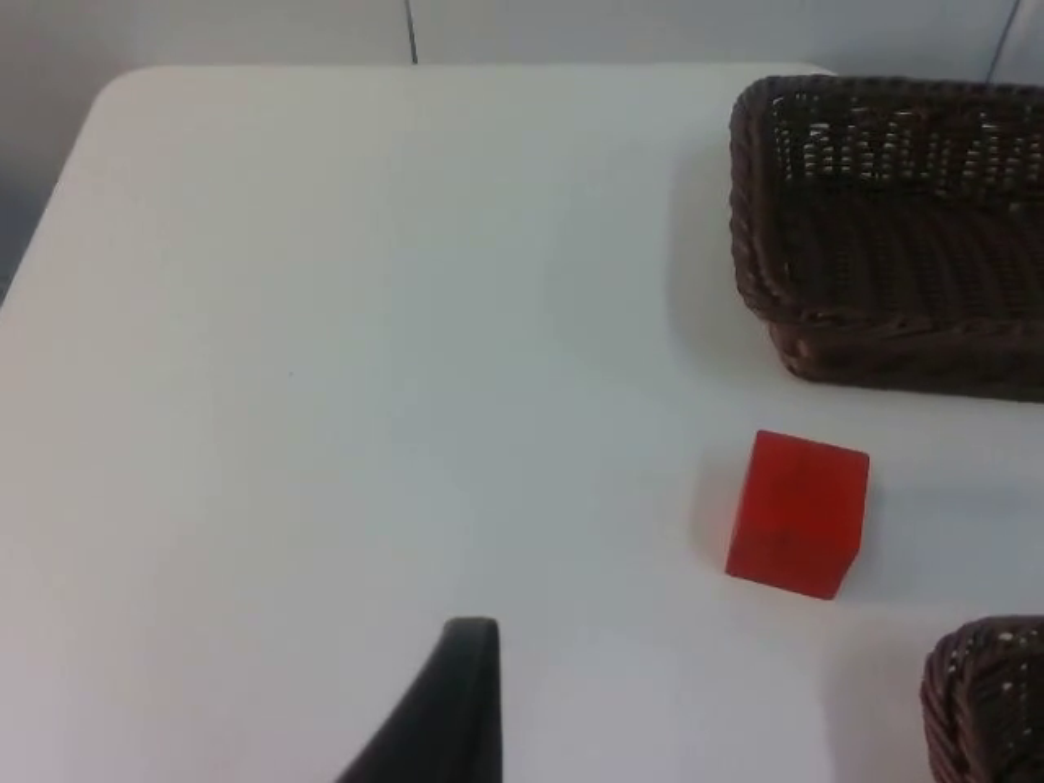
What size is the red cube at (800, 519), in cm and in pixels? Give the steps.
True size ≈ 6.6 cm
Edges: (784, 588), (819, 442)
Size in pixels = √((819 − 784)² + (588 − 442)²) = 150 px
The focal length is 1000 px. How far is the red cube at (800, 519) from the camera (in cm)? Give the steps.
Distance from the camera = focal length × true size / size in pixels = 1000 × 6.6 / 150 = 44.0 cm
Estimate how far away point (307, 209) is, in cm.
60.5
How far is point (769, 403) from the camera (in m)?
0.511
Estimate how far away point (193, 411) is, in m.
0.512
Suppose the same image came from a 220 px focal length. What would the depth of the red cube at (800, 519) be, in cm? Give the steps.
Distance from the camera = focal length × true size / size in pixels = 220 × 6.6 / 150 = 9.7 cm
